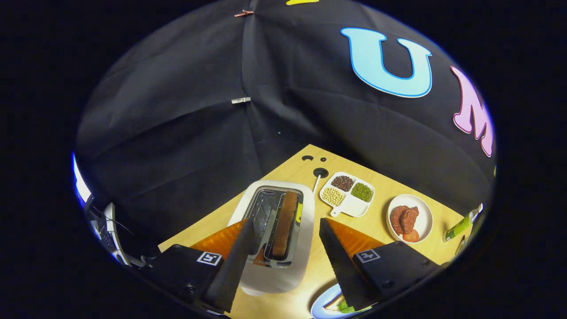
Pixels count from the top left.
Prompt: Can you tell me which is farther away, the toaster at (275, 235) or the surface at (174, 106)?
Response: The surface at (174, 106), by depth.

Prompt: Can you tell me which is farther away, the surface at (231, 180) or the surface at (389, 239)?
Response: The surface at (231, 180), by depth.

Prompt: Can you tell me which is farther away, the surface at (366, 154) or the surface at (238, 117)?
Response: The surface at (238, 117), by depth.

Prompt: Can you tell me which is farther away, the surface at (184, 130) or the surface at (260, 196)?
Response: The surface at (184, 130), by depth.

